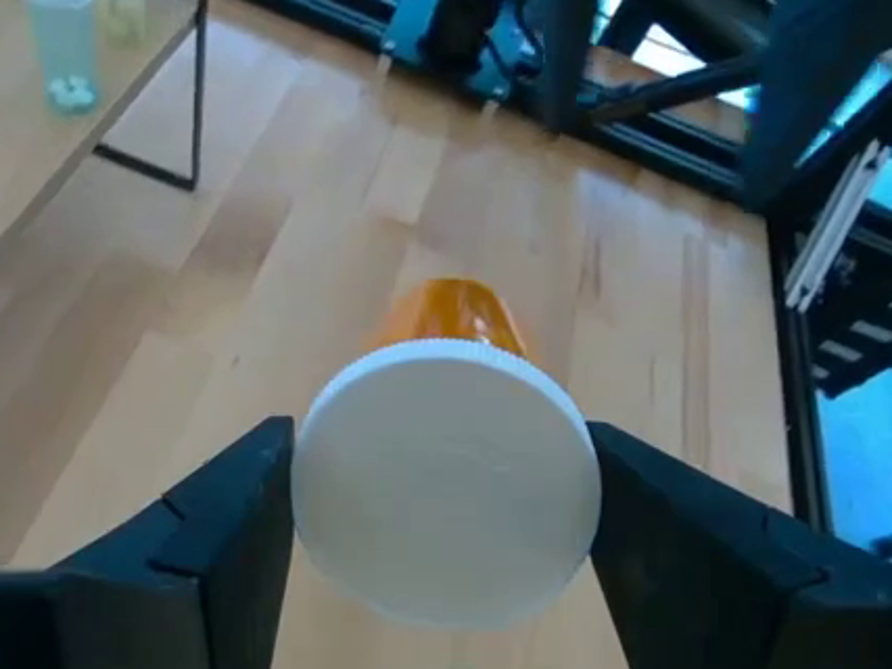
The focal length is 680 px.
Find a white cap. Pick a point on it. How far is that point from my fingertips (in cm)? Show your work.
Where the fingertips would meet: at (444, 464), depth ≈ 11.0 cm
White cap: at (443, 488), depth ≈ 9.7 cm
Ahead = object depth - fingertip depth = 9.7 - 11.0 = -1.3 cm
Right of the fingertips ≈ -0.1 cm
Down from the fingertips ≈ 0.1 cm
Distance = √(ahead² + right² + down²) = √((-1.3)² + (-0.1)² + 0.1²) = 1.3 cm
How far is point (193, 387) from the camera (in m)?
0.415
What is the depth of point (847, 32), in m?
0.145
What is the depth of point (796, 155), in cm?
15.1
